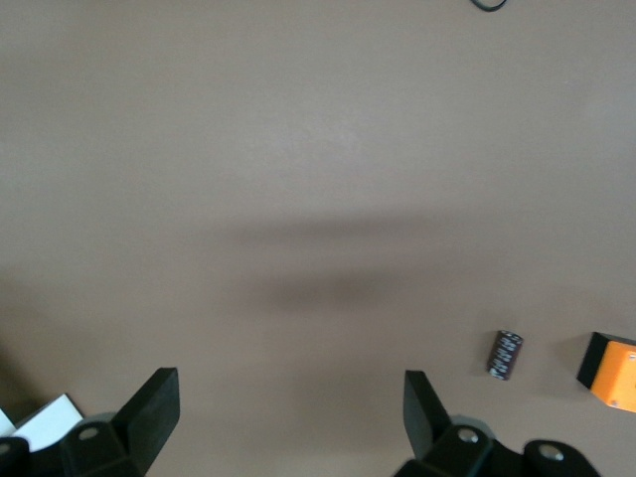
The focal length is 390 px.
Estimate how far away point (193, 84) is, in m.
0.494
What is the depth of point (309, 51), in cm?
48.4
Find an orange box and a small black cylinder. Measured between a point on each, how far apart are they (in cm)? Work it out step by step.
Orange box: pixel (611, 371), depth ≈ 49.5 cm
Small black cylinder: pixel (506, 354), depth ≈ 51.9 cm
Gap across the image ≈ 12.7 cm
Depth gap = 51.9 - 49.5 = 2.4 cm
Distance = sqrt(gap across the image^2 + depth gap^2) = sqrt(12.7^2 + 2.4^2) = 12.9 cm
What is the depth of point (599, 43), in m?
0.476
